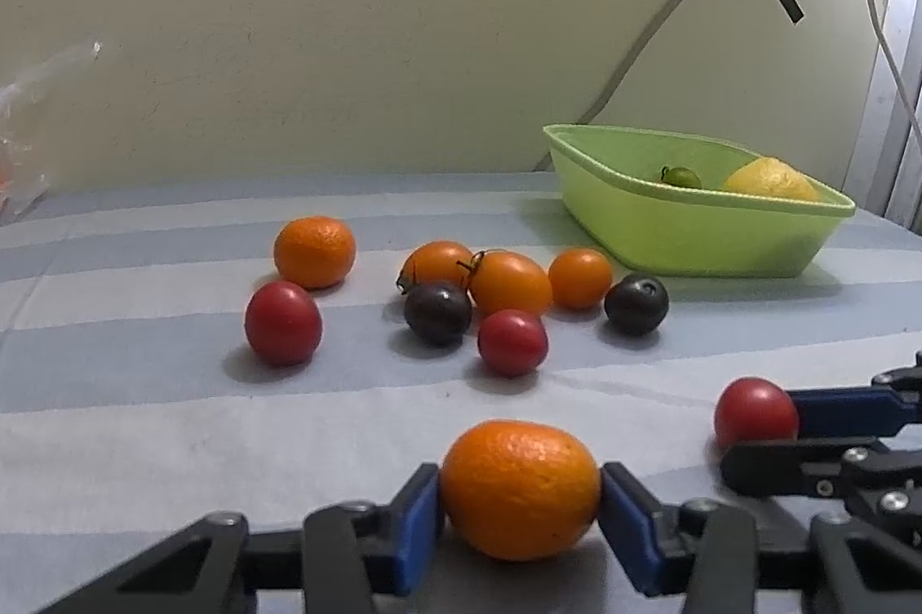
Question: Moving from the orange at column 521, row 488 to the red fruit at column 281, row 323, does the horizontal pixel coordinate increase?
Answer: no

Question: Would it be false to say the red fruit at column 281, row 323 is to the left of the orange at column 521, row 488 from the camera's view?
Answer: no

Question: Moving your eyes downward from the top of the picture, which do you hit first: the orange at column 521, row 488 or the red fruit at column 281, row 323?
Answer: the red fruit

Question: Using a camera frame where z increases straight out from the lens, is the z value of the red fruit at column 281, row 323 larger than that of the orange at column 521, row 488?
Answer: yes

